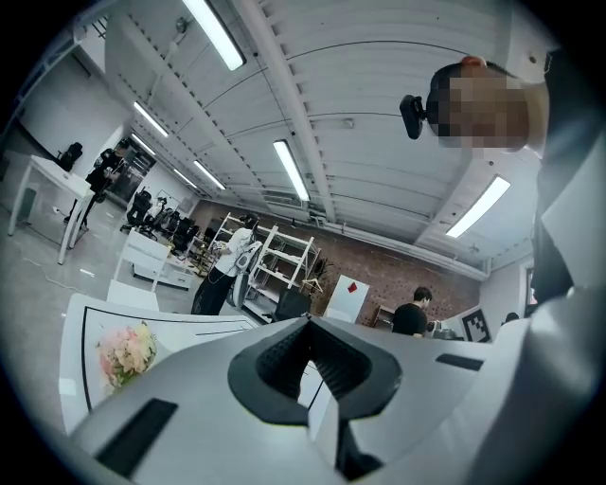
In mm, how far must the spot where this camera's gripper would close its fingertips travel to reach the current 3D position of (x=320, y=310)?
2992

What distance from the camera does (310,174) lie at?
8.069 ft

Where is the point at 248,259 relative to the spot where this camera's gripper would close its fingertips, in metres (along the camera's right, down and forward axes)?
(-0.684, 0.124, 1.523)

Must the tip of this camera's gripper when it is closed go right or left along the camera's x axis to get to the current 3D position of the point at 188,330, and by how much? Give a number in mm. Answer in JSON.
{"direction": "left", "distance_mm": 416}

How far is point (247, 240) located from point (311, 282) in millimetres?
1626

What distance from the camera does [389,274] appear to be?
103.58 inches

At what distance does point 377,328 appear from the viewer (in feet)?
7.441

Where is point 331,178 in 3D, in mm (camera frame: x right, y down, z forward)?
(460, -1136, 2316)

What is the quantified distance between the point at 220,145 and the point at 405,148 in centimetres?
330.8

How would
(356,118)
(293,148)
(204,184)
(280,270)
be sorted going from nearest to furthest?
(356,118) → (293,148) → (280,270) → (204,184)

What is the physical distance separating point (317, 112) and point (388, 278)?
301.2 cm

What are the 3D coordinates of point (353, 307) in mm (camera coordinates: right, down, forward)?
(772, 1010, 2109)

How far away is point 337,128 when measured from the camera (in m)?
1.419

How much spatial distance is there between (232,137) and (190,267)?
8.409 feet

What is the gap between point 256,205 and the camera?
4.566 metres

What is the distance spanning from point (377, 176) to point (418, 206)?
32.68 inches

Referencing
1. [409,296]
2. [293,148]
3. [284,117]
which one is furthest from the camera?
[409,296]

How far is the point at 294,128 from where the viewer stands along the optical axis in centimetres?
165.7

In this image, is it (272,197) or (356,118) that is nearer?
(356,118)

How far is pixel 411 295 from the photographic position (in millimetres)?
2321

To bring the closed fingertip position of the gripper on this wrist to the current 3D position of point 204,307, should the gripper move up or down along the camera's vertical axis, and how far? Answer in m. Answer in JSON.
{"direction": "down", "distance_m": 0.685}

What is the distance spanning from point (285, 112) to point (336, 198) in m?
1.708

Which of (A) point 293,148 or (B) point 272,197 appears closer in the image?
(A) point 293,148

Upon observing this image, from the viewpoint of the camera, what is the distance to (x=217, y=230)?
4.230 meters

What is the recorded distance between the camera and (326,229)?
3.386m

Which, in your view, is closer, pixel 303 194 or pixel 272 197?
pixel 303 194

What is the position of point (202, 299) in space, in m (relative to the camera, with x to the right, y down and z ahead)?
(-1.196, 0.647, 1.389)
